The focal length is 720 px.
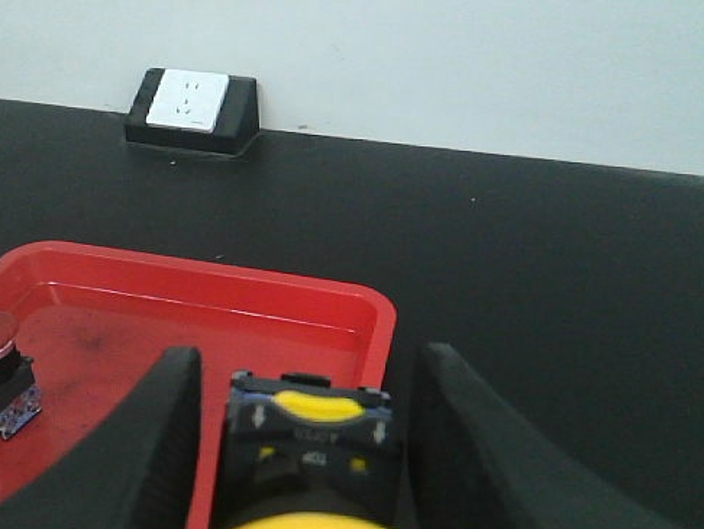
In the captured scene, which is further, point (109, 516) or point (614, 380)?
point (614, 380)

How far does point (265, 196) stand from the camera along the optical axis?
2.517ft

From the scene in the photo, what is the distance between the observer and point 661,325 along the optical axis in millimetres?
608

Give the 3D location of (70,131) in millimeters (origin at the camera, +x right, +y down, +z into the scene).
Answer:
(-359, -170, 890)

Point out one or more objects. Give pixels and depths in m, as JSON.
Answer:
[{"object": "yellow-capped button", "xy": [309, 426], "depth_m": 0.107}]

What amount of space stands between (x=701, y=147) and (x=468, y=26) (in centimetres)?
29.7

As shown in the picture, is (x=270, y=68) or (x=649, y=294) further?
(x=270, y=68)

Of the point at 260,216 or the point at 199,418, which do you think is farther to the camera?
the point at 260,216

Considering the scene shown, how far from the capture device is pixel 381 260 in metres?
0.67

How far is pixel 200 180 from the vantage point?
0.79m

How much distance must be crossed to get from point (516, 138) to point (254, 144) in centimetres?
31.9

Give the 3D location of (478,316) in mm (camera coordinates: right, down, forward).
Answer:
(104, 43, 604)

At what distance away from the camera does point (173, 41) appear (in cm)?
88.5

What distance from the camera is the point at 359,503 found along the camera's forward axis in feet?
0.34

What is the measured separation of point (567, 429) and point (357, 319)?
6.64 inches

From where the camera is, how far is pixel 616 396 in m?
0.53

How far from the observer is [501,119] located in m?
0.86

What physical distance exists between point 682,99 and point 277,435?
82.8cm
